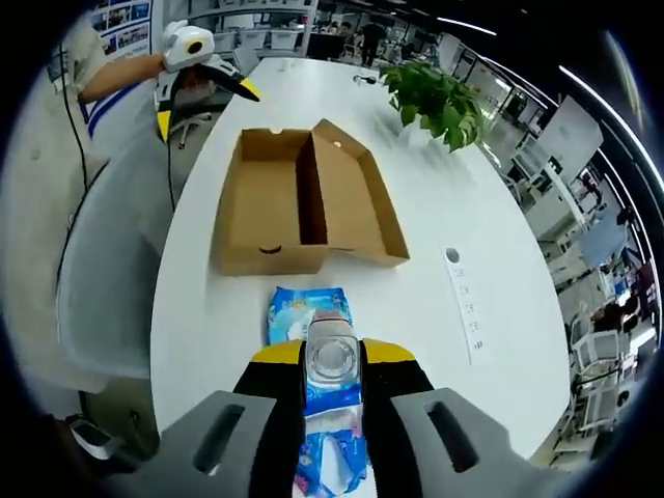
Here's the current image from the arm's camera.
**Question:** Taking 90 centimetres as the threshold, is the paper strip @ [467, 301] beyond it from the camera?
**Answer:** no

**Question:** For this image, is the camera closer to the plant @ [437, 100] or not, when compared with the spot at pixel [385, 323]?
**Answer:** no

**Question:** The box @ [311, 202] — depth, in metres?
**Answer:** approx. 0.378 metres

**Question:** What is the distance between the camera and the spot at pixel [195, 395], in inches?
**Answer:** approx. 8.5 inches

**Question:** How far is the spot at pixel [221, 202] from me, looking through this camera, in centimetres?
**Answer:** approx. 29.0 centimetres

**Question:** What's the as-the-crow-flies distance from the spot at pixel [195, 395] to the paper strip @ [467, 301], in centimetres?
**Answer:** approx. 52.6 centimetres

